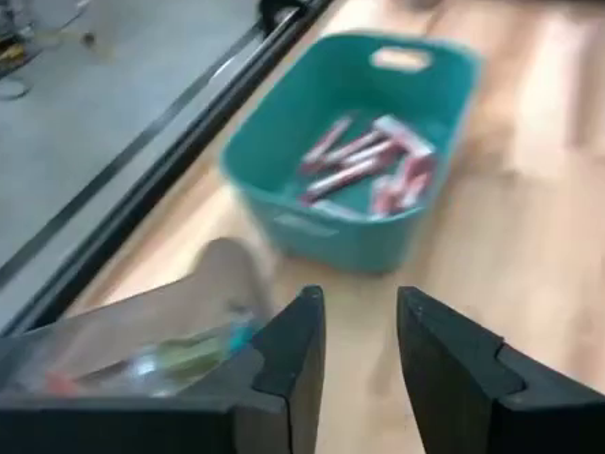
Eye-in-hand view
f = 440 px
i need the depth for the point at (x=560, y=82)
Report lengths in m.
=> 0.435 m
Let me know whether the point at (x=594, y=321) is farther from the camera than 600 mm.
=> nope
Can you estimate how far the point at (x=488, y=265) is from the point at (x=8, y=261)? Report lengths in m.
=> 1.699 m
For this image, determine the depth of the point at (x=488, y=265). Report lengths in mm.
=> 314 mm
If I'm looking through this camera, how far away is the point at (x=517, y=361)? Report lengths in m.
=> 0.066 m
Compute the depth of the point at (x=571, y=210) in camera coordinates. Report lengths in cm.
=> 33.4 cm
